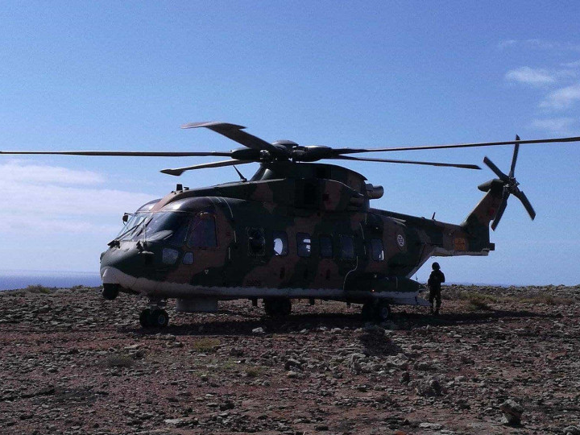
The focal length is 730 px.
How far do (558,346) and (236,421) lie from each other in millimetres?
8920

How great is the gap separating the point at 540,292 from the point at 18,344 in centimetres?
2770

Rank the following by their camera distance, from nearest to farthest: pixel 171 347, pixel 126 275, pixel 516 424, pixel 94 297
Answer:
pixel 516 424 → pixel 171 347 → pixel 126 275 → pixel 94 297

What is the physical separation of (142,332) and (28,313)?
480cm

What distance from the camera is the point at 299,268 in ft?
65.5

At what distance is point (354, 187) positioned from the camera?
71.1ft

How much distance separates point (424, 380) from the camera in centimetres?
944

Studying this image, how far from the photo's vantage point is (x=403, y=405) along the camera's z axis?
8.57m

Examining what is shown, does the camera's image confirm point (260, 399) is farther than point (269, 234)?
No

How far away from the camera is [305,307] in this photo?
25.6m

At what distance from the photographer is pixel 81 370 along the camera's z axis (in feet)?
34.8

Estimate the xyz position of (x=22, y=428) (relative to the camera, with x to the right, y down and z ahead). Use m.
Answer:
(-2.69, 2.12, 7.38)

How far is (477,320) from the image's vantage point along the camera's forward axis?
20846mm

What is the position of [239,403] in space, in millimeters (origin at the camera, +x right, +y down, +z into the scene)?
(-590, 2190, 8537)

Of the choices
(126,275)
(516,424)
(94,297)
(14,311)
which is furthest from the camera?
(94,297)

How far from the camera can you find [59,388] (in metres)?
9.25

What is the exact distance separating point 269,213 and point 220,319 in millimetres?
3475

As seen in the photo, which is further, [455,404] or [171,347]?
[171,347]

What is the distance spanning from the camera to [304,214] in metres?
20.4

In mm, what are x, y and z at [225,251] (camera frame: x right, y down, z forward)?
(-1628, 861, 18292)

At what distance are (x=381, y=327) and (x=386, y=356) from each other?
5.39m

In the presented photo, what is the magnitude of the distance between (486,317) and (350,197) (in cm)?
558
